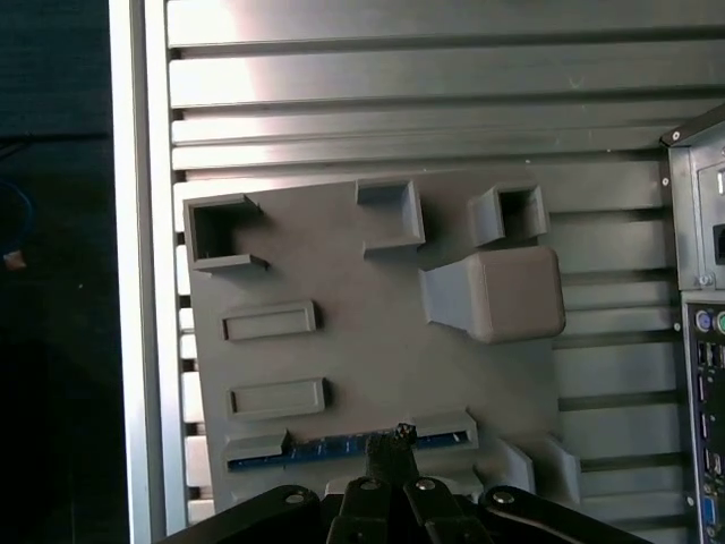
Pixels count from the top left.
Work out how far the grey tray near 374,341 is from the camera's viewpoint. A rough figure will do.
The grey tray near 374,341 has a depth from the camera of 28 cm.

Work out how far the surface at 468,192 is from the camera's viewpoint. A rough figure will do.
The surface at 468,192 has a depth from the camera of 28 cm.

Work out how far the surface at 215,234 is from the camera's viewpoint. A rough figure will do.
The surface at 215,234 has a depth from the camera of 27 cm.

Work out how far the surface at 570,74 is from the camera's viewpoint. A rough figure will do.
The surface at 570,74 has a depth from the camera of 29 cm.

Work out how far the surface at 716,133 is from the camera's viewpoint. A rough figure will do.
The surface at 716,133 has a depth from the camera of 26 cm.

